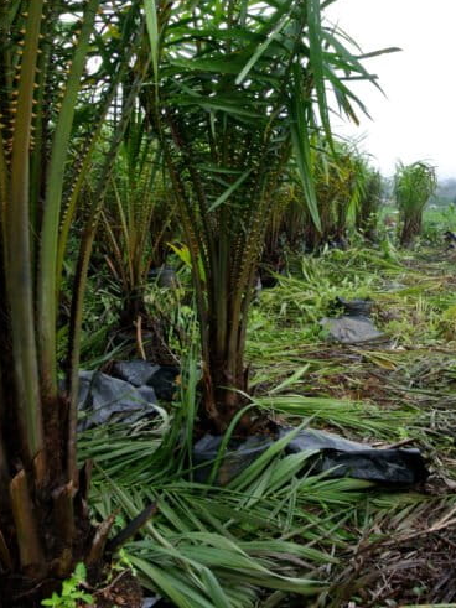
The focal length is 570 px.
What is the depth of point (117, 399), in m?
1.962
